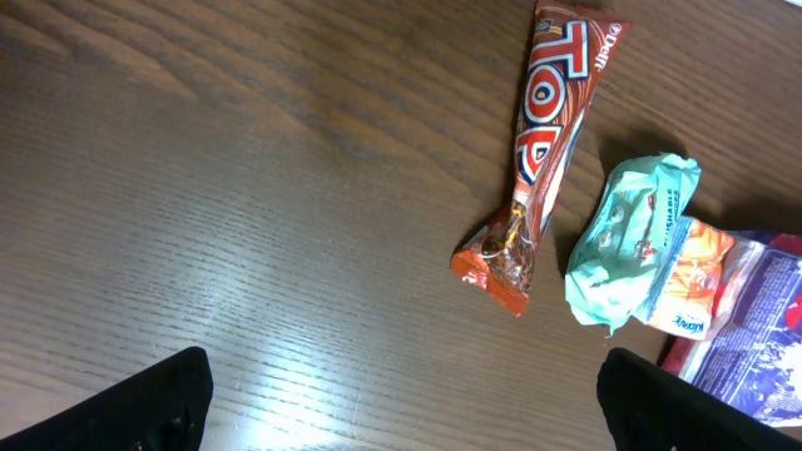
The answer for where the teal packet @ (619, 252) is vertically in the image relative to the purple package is up.
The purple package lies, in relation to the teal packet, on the right side of it in the image.
